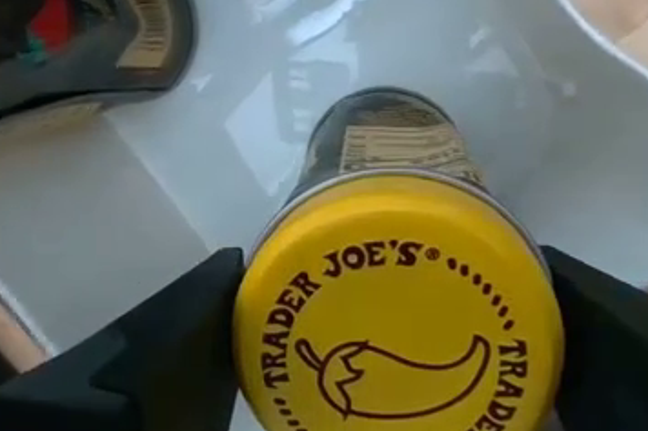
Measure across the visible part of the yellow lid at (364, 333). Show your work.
Physical span ≈ 4.6 cm
Edge pixels: (235, 333), (561, 333)
Span in the image = 561 - 235 = 326 px
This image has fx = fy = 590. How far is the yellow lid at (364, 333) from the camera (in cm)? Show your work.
Distance = focal length · physical span / span in the image = 590 · 4.6 / 326 = 8.3 cm
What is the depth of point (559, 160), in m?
0.175
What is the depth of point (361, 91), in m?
0.184
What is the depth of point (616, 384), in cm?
7.5
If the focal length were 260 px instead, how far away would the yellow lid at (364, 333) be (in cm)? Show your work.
Distance = focal length · physical span / span in the image = 260 · 4.6 / 326 = 3.7 cm
